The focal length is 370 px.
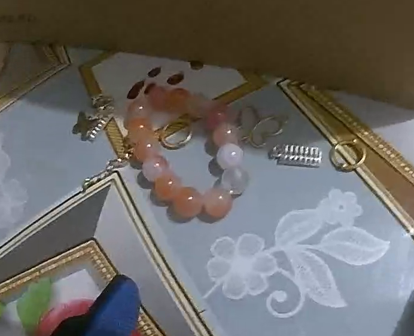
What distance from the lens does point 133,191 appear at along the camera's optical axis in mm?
136

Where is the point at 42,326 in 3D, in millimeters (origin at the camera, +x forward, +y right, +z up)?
(119, -65, -57)

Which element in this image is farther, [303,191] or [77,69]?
[77,69]

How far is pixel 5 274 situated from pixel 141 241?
64 mm

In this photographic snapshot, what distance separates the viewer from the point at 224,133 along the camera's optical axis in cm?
13.5

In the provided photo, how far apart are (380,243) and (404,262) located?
0.034 feet

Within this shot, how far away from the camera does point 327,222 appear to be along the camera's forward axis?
117mm

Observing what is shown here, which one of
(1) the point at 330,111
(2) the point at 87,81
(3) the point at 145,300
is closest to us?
(3) the point at 145,300

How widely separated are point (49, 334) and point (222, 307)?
6.7 centimetres

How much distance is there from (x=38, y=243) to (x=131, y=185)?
46mm

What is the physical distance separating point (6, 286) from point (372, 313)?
13.7cm

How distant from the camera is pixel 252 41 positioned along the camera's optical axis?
0.442 ft

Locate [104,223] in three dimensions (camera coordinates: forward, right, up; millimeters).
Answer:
(133, -39, -20)

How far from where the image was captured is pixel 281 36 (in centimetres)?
12.7

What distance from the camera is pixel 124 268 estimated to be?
123 millimetres

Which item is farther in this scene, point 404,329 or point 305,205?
point 305,205

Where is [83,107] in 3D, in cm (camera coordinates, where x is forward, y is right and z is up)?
(16.1, -5.8, 2.7)

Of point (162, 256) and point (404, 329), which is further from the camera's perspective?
point (162, 256)

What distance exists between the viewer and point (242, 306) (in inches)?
4.34

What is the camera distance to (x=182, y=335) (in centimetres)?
11.0

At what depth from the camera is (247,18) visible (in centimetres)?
12.5

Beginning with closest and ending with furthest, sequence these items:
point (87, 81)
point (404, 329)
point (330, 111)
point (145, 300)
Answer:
1. point (404, 329)
2. point (145, 300)
3. point (330, 111)
4. point (87, 81)
